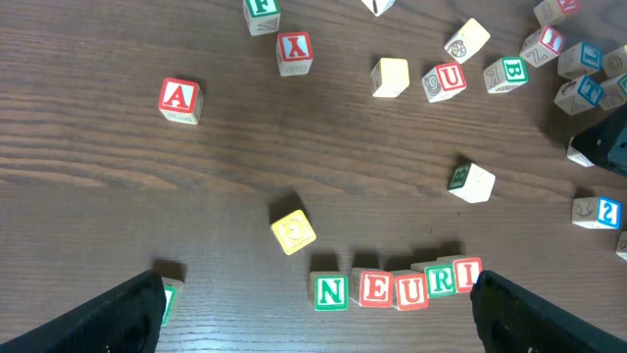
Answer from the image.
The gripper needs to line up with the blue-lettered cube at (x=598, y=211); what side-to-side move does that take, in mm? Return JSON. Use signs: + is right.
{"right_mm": 308}
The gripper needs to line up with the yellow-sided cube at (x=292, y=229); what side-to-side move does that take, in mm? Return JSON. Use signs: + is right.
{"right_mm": -20}
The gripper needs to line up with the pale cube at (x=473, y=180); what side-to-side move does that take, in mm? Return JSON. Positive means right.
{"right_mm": 160}
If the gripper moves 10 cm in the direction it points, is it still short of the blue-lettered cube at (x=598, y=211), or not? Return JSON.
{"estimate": true}
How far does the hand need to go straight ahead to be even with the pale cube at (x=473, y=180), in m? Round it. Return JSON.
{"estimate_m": 0.22}
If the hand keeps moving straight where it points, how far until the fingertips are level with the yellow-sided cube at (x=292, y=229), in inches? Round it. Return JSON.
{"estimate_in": 6}
